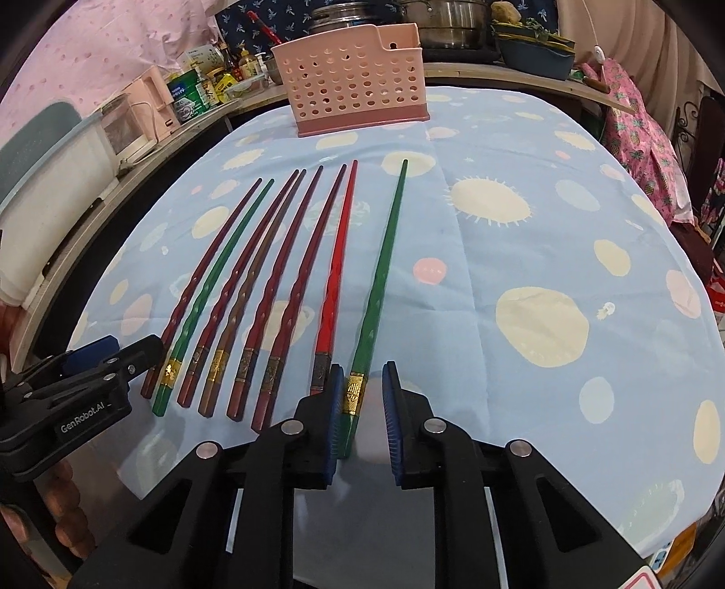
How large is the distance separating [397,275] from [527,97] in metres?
0.54

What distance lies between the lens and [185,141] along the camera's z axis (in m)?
0.43

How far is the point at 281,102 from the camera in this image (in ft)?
1.82

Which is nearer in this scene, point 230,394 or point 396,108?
point 230,394

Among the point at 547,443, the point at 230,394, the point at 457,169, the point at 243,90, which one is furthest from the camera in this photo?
the point at 243,90

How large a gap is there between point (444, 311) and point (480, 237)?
62 mm

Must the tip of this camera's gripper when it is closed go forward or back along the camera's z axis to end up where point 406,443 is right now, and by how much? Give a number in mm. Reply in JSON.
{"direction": "back", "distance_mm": 60}

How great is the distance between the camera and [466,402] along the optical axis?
0.11 metres

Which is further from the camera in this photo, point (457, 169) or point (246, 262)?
point (457, 169)

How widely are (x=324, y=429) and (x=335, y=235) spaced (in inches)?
5.66

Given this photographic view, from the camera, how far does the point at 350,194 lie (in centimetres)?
21.5

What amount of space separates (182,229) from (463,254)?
0.907ft

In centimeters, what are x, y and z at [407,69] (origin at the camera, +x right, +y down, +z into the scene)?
(5.3, -28.8, 25.2)

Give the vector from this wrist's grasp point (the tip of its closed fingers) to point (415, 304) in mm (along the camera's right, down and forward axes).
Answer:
(26, -37, 18)

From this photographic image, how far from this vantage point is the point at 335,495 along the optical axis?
0.321 ft

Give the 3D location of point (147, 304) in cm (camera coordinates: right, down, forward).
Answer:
(-19.1, 0.0, 19.3)

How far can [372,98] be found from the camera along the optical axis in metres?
0.29

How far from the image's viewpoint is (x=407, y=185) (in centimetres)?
21.2

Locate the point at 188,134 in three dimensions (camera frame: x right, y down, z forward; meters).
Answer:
(-0.377, -0.364, 0.433)

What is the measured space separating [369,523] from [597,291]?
174mm

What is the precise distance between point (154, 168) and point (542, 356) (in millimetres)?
621

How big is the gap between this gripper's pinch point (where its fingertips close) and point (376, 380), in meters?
0.005

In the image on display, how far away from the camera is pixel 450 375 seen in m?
0.12

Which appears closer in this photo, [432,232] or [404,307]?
[404,307]

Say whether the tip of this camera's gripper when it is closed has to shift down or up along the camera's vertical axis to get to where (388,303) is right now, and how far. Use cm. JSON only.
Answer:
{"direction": "up", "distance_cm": 3.7}

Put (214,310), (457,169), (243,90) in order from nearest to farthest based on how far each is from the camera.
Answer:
1. (214,310)
2. (457,169)
3. (243,90)

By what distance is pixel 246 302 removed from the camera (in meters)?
0.17
